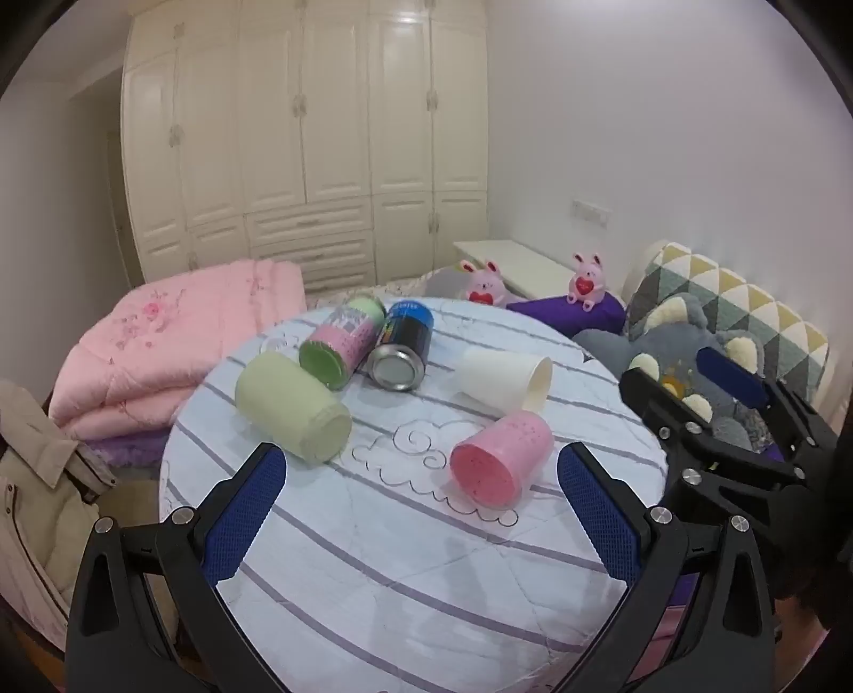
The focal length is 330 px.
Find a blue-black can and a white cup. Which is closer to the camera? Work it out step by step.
Blue-black can: at (403, 344), depth ≈ 34.9 cm
White cup: at (507, 381), depth ≈ 29.9 cm
Compare the depths: 29.9 < 34.9
Closer to the camera: white cup
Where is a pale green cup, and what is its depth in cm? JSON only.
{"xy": [291, 408], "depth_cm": 26.4}
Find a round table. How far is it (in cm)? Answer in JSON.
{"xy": [405, 560], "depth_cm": 20.5}
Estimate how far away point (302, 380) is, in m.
0.287
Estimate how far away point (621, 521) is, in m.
0.064
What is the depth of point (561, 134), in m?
1.237
